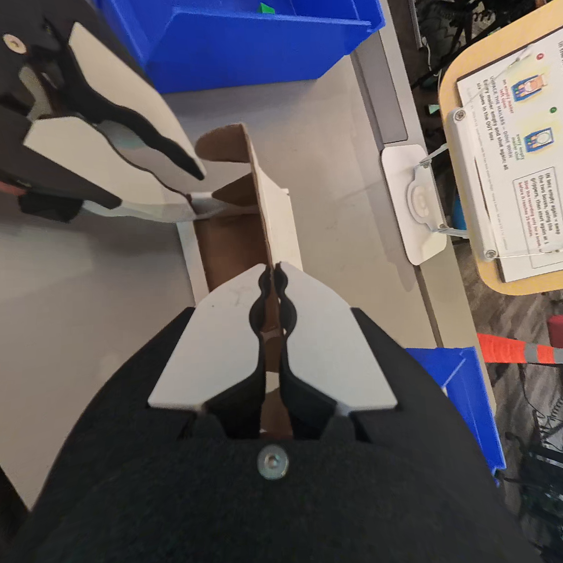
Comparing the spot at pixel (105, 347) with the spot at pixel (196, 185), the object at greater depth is the spot at pixel (196, 185).
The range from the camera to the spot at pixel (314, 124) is 15.0in.
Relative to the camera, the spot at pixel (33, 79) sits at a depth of 4.8in.
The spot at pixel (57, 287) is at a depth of 8.0in.
